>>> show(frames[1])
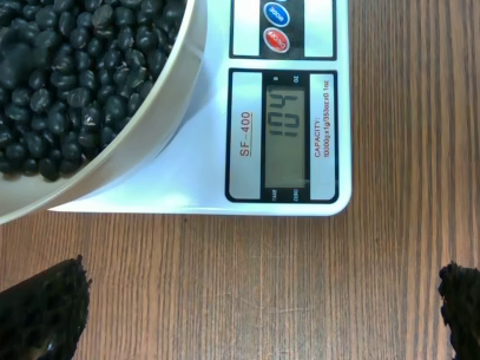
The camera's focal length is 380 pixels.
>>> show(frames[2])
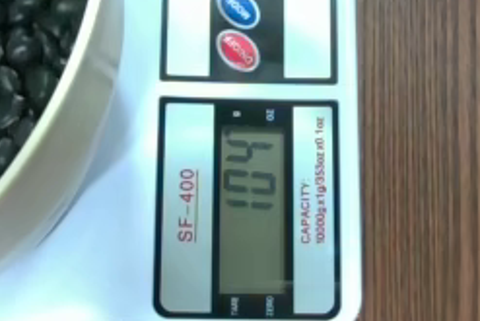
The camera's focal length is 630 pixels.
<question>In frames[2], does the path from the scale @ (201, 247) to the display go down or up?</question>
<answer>up</answer>
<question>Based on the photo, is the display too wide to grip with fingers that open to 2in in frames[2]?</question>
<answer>no</answer>
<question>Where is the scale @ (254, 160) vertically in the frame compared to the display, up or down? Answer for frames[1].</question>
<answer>down</answer>
